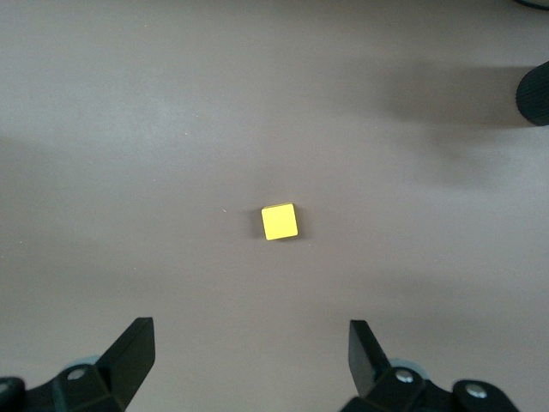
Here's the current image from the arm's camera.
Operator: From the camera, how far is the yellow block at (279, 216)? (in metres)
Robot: 0.515 m
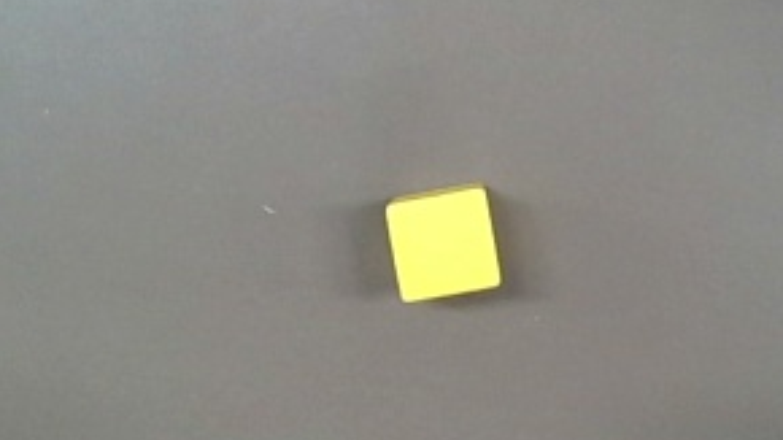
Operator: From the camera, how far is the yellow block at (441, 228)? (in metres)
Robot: 0.511 m
